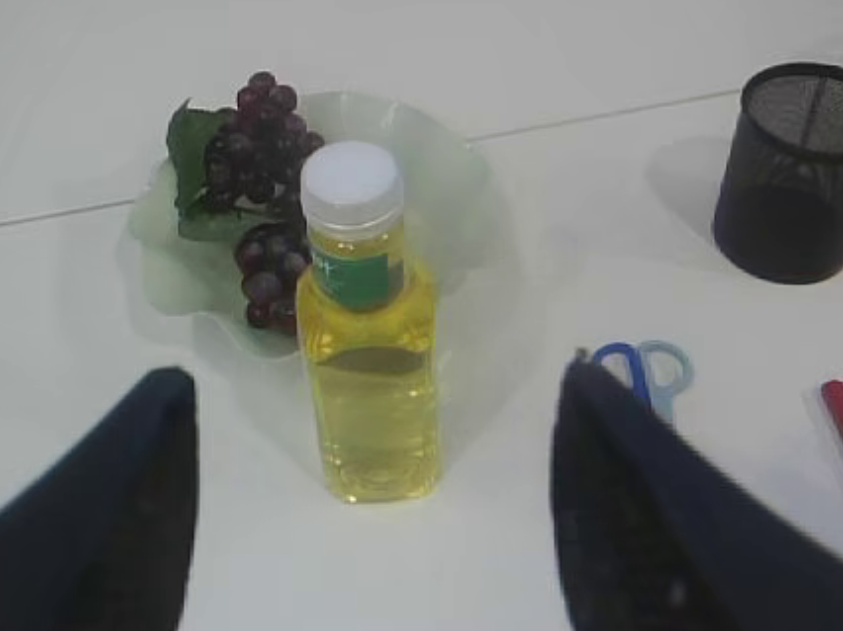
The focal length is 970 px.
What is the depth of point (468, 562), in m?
0.468
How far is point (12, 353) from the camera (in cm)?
58.0
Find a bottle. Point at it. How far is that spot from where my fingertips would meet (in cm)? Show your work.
Where the fingertips would meet: pixel (376, 432), depth ≈ 12.0 cm
Bottle: pixel (367, 297), depth ≈ 39.8 cm
Ahead = object depth - fingertip depth = 39.8 - 12.0 = 27.8 cm
Right of the fingertips ≈ 0.2 cm
Down from the fingertips ≈ 1.8 cm
Straight-line distance = √(ahead² + right² + down²) = √(27.8² + 0.2² + 1.8²) = 27.9 cm
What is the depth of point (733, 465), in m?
0.495
